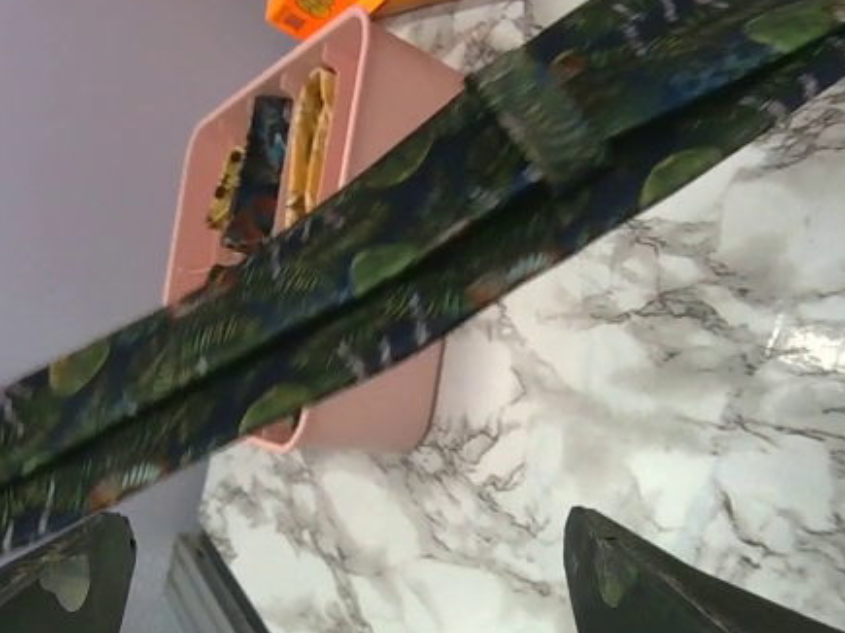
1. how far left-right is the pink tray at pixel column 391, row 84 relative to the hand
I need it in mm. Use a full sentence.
The horizontal offset in the image from the tool tip to the pink tray at pixel column 391, row 84 is 16 mm right.
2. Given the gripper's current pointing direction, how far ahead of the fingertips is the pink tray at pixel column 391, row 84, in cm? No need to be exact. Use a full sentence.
The gripper's remaining advance to be level with the pink tray at pixel column 391, row 84 is 30 cm.
